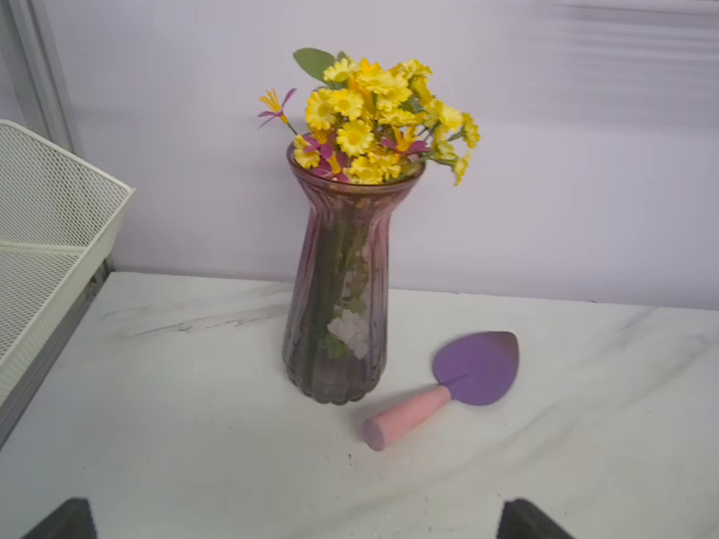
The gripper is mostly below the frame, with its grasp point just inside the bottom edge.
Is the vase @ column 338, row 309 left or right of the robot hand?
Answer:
Right for the vase @ column 338, row 309.
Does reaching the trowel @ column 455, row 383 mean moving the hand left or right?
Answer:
Right for the trowel @ column 455, row 383.
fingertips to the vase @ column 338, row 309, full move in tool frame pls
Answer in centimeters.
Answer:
The gripper should go 2.9 cm to the right, 8.4 cm down and 24.2 cm forward.
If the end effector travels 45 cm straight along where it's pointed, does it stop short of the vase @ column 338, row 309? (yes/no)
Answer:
no
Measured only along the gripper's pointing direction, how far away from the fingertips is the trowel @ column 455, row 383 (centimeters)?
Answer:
About 26.7 cm.
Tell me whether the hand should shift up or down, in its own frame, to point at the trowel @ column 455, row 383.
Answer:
Move the gripper down.
